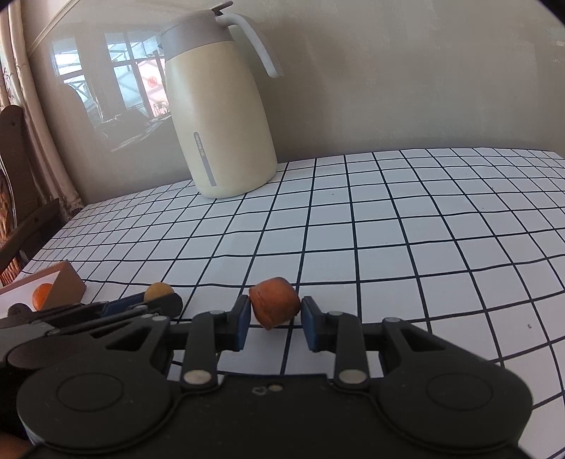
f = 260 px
Is it correct to say that the cream thermos jug located at 216,109 sits farther from the camera than the small yellow-brown fruit located at 275,302? Answer in JSON. -> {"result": "yes"}
If you set aside whichever of the cream thermos jug located at 216,109 and the small yellow-brown fruit located at 275,302 is farther from the camera, is the small yellow-brown fruit located at 275,302 what remains? Answer in JSON. -> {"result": "yes"}
Treating the picture as a map oriented with south at the top, which is further south: the cream thermos jug located at 216,109 or the small yellow-brown fruit located at 275,302? Answer in JSON. -> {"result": "the cream thermos jug"}
